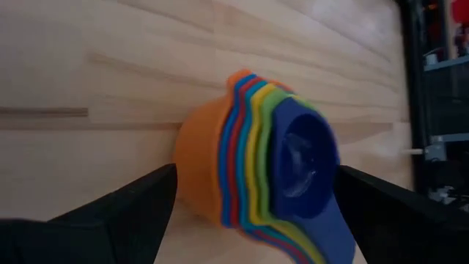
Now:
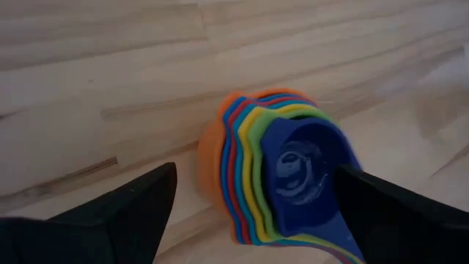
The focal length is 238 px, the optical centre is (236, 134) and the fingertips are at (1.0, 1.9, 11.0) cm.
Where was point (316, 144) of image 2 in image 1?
[308, 141]
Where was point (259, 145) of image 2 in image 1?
[271, 116]
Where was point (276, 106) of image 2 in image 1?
[284, 92]
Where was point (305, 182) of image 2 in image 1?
[294, 175]
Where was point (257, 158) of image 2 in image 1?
[265, 129]
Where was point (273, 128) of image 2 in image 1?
[284, 105]
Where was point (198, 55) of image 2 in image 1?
[201, 42]
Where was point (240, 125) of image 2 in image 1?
[254, 93]
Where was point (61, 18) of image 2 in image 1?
out of view
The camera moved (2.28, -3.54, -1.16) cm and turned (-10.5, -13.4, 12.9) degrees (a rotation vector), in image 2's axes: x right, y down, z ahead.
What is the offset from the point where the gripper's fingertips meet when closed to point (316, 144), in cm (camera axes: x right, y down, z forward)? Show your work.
Same point in image 1: (308, 141)
Lens distortion: small
Corrected for the turn = (308, 141) rotated by (10.5, 13.4, -12.9) degrees = (371, 70)
Disparity in y = 70 - 144 = -74 px
Pixels from centre = 70 - 134 = -64 px
Depth = (focal length * move down - pixels from centre * move ahead) / disparity = (238 * (-3.54) - (-64) * (-1.16)) / (-74) = (-842.52 - 74.24) / (-74) = -916.76 / (-74) = 12.4 cm
Right of the camera = (x - centre x) * depth / focal length = (316 - 236) * 12.4 / 238 = 4.2 cm
Down from the camera = (y - centre y) * depth / focal length = (144 - 134) * 12.4 / 238 = 0.5 cm
From the fingertips = (right, down, depth) - fingertips = (4.2, 0.5, 12.4) - (1.0, 1.9, 11.0) = (3.2, -1.4, 1.4) cm
Between the fingers? no
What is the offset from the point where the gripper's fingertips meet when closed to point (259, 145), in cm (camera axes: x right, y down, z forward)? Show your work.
Same point in image 1: (271, 116)
Lens distortion: small
Corrected for the turn = (271, 116) rotated by (10.5, 13.4, -12.9) degrees = (322, 54)
Disparity in y = 54 - 145 = -91 px
Pixels from centre = 54 - 134 = -80 px
Depth = (focal length * move down - pixels from centre * move ahead) / disparity = (238 * (-3.54) - (-80) * (-1.16)) / (-91) = (-842.52 - 92.8) / (-91) = -935.32 / (-91) = 10.3 cm
Right of the camera = (x - centre x) * depth / focal length = (259 - 236) * 10.3 / 238 = 1.0 cm
Down from the camera = (y - centre y) * depth / focal length = (145 - 134) * 10.3 / 238 = 0.5 cm
From the fingertips = (right, down, depth) - fingertips = (1.0, 0.5, 10.3) - (1.0, 1.9, 11.0) = (0.0, -1.4, -0.7) cm
Between the fingers? maybe
